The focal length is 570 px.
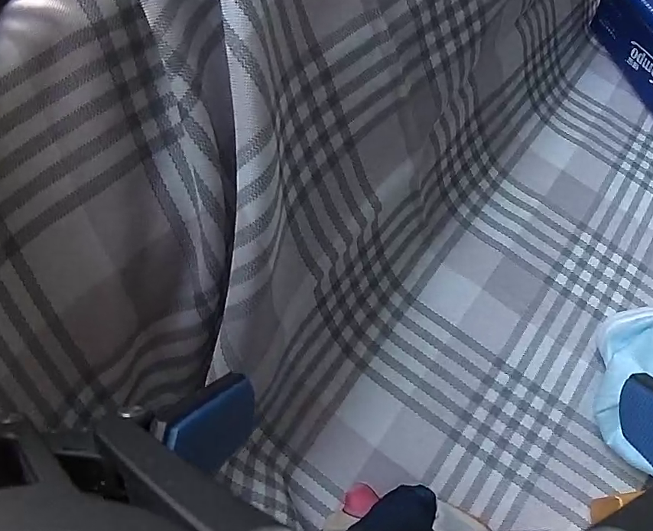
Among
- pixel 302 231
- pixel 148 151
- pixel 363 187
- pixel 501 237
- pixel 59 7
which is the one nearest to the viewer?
pixel 59 7

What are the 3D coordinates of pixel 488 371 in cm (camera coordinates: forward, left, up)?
(26.5, -7.7, -5.2)

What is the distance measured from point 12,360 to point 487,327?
0.701 feet

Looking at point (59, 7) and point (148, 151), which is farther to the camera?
point (148, 151)

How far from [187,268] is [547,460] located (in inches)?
7.11

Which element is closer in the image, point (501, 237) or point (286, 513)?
point (286, 513)

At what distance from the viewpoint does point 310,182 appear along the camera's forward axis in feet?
0.71

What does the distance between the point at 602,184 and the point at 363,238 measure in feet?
0.53

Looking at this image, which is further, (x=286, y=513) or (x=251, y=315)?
(x=286, y=513)

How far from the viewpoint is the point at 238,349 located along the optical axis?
0.640 ft

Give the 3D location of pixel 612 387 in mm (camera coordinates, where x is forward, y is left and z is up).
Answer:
(227, -125, -56)

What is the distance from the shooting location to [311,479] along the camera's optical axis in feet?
0.81

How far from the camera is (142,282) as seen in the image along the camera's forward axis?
0.618 feet

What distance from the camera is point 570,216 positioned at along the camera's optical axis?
30.1 centimetres

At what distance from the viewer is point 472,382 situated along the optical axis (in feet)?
0.86

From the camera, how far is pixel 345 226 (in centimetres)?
23.7

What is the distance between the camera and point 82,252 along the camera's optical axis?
0.17 meters

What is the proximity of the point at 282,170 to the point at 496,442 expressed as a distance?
15.7 centimetres

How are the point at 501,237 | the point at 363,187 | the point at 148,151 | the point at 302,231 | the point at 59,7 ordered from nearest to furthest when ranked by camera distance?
the point at 59,7, the point at 148,151, the point at 302,231, the point at 363,187, the point at 501,237

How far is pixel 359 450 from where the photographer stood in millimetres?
253

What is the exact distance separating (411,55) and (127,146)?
128 mm

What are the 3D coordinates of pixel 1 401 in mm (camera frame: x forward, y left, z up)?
(165, 111, -45)

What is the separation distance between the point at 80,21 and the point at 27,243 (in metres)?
0.07
